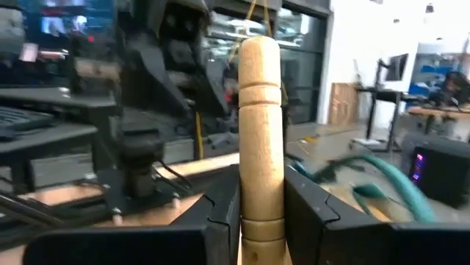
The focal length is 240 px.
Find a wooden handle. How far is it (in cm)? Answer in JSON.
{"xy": [261, 154], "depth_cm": 8.6}
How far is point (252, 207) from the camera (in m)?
0.085
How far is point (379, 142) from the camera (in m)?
3.383
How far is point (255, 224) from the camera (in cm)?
8.4
